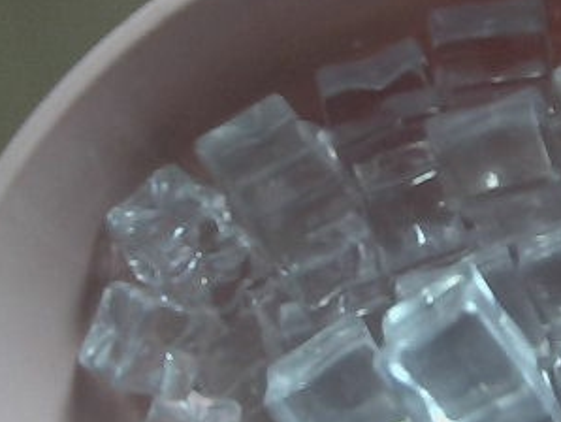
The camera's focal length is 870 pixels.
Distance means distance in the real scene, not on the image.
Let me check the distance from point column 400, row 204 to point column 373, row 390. 37mm.
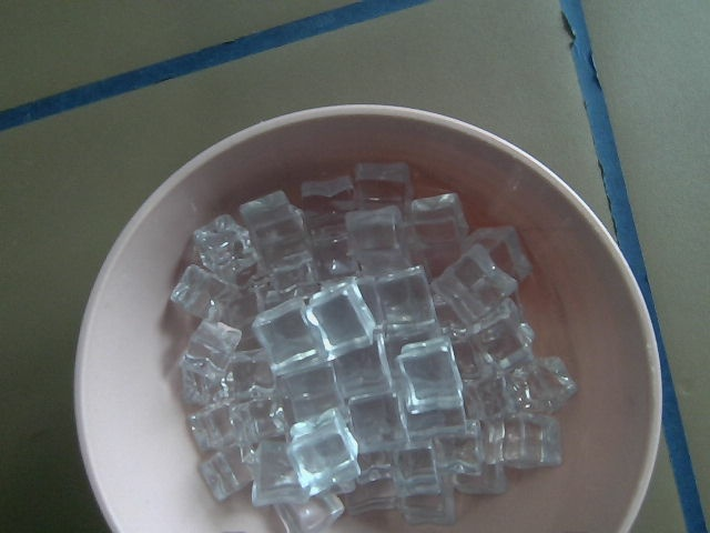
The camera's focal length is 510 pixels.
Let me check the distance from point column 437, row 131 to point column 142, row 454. 170mm.
